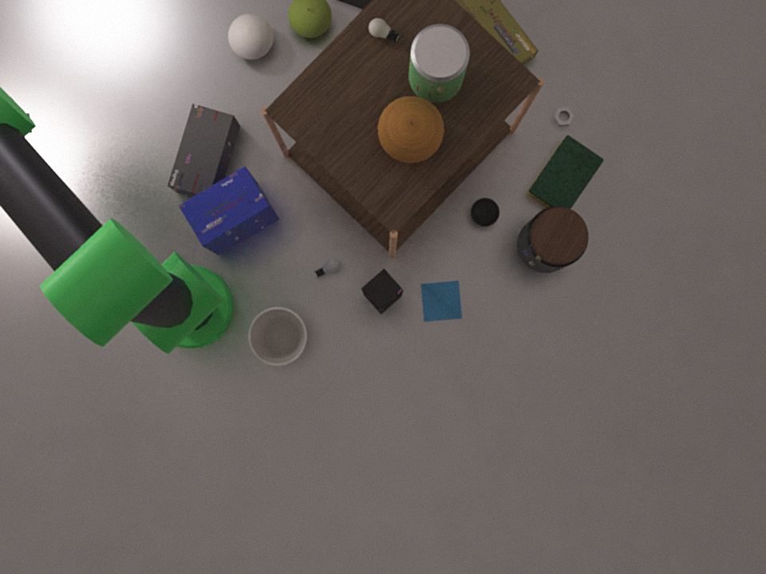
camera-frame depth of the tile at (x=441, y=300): 1.7 metres
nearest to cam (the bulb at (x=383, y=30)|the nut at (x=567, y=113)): The bulb
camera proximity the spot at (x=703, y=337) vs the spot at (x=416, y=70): The spot at (x=416, y=70)
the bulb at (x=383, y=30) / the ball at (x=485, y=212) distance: 0.4 metres
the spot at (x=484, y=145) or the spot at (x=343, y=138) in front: The spot at (x=343, y=138)
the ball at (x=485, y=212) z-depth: 1.7 metres
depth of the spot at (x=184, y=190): 1.7 metres
